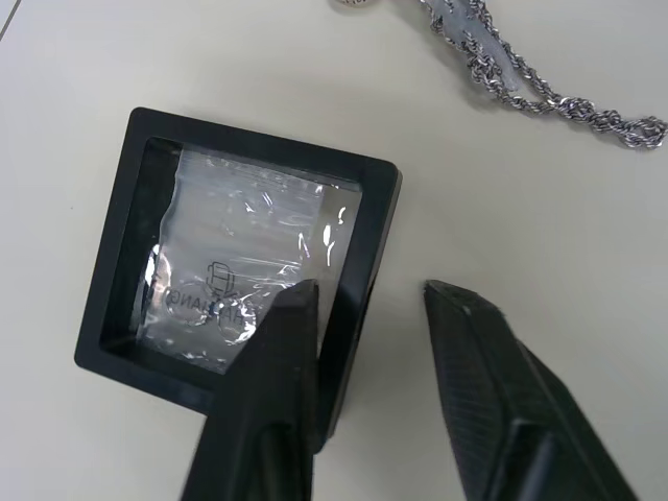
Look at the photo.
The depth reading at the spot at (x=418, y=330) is 9.9 cm.
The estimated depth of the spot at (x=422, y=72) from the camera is 10.4 cm.
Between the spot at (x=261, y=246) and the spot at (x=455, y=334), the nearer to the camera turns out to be the spot at (x=455, y=334).
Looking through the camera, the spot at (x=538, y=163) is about 9.9 cm away.
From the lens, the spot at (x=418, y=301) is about 10.0 cm away.
